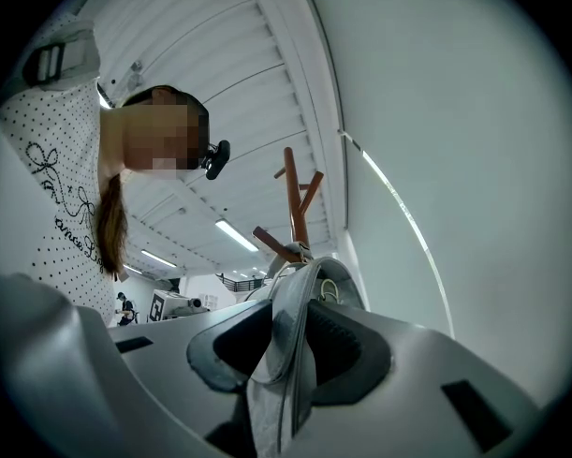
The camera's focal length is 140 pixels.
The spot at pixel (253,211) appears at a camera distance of 2.5 m.
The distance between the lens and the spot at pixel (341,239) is 2.6 m.
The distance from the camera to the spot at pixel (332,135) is 1.2 m.
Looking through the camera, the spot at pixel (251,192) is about 2.1 m away.
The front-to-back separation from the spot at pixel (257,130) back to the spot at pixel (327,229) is 1.8 m.
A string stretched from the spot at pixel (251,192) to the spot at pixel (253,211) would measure 0.4 m.
